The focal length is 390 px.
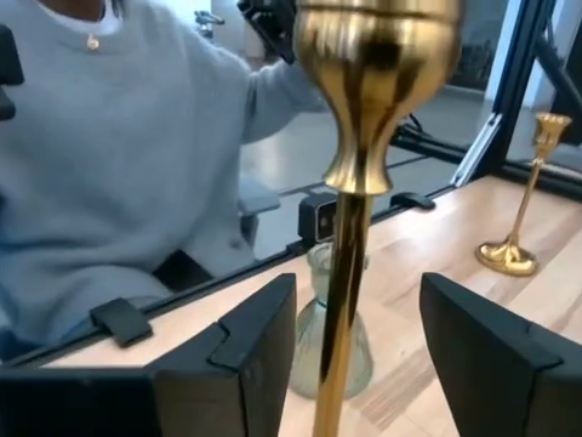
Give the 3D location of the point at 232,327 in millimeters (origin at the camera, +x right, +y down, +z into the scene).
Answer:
(-11, 20, 73)

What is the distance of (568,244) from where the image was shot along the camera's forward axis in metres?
0.466

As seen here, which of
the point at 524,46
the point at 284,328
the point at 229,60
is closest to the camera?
the point at 284,328

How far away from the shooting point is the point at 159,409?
0.037 metres

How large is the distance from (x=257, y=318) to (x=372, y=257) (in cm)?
35.9

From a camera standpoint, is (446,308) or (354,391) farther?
(354,391)

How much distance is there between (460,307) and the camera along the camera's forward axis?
79mm

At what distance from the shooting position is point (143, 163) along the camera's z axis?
642 millimetres

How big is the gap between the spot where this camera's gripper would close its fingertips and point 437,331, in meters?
0.025

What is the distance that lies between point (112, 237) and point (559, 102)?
74.8 cm

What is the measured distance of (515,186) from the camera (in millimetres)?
653

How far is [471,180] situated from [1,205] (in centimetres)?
73.3

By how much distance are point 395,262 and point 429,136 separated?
49.2 cm

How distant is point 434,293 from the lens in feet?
0.301

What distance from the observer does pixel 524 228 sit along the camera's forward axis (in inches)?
19.71

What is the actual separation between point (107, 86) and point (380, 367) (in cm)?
52.4

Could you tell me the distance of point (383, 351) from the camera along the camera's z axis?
0.298m

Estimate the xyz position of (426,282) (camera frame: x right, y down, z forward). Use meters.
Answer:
(0.035, 0.016, 0.099)

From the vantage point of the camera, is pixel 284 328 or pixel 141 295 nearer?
pixel 284 328

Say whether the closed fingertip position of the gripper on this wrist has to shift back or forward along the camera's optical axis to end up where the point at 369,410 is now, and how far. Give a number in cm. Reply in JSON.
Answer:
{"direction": "forward", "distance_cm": 14.3}

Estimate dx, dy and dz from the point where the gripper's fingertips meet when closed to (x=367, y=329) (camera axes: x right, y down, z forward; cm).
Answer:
(4.6, 7.3, 21.3)

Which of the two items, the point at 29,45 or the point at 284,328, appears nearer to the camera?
the point at 284,328

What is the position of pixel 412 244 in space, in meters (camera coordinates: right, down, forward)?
(0.144, 0.031, 0.452)

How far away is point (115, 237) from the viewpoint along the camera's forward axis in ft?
2.176

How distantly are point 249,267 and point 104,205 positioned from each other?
34.7 centimetres

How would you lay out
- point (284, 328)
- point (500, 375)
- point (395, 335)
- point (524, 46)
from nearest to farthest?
point (500, 375) < point (284, 328) < point (395, 335) < point (524, 46)

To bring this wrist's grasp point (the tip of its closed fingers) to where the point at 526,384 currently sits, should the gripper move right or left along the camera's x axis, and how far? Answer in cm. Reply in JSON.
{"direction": "right", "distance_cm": 1.8}
